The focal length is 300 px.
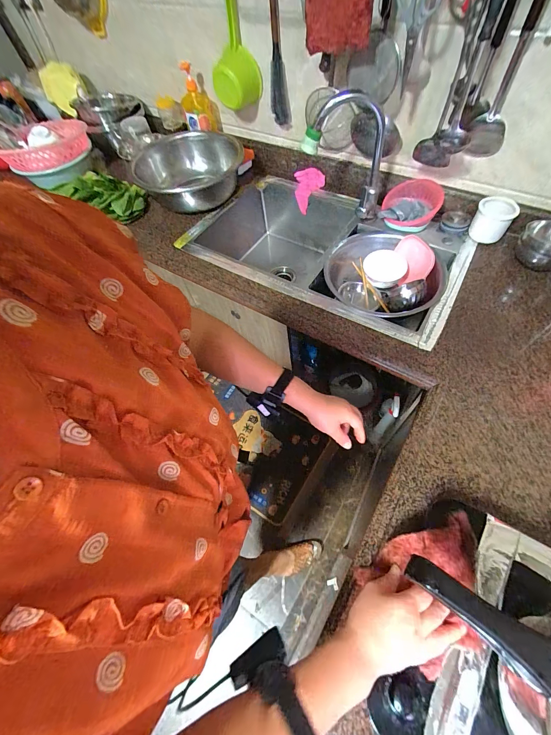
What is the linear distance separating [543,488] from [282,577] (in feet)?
3.28

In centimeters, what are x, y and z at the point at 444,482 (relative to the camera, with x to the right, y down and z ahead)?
(32.5, 22.0, 55.5)

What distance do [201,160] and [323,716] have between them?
4.571 feet

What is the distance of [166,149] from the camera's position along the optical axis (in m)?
1.08

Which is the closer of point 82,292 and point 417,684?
point 82,292

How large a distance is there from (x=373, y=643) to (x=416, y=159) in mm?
1099

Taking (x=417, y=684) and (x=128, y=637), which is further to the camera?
(x=417, y=684)

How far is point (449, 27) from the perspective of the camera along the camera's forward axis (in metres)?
0.67

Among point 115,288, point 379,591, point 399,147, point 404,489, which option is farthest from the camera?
point 399,147

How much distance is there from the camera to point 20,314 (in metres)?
0.18

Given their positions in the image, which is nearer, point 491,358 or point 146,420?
point 146,420

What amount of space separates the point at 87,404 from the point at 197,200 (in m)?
0.97

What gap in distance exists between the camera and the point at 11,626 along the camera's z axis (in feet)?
0.49

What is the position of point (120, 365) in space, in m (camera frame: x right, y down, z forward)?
(-0.114, -0.001, 0.229)

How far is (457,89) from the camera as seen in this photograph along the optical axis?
0.68m

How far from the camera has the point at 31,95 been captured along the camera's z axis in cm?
133.8

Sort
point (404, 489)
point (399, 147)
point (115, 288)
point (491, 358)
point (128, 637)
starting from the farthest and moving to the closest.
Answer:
point (399, 147)
point (491, 358)
point (404, 489)
point (115, 288)
point (128, 637)

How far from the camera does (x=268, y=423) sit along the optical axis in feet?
4.77

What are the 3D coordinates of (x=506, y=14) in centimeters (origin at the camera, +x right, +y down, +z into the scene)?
(51.0, -77.5, 61.7)

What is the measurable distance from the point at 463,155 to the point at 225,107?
2.500 ft

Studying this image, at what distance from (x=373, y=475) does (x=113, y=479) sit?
1239 mm

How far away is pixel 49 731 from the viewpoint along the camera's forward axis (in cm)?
15.2

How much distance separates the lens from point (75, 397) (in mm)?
195
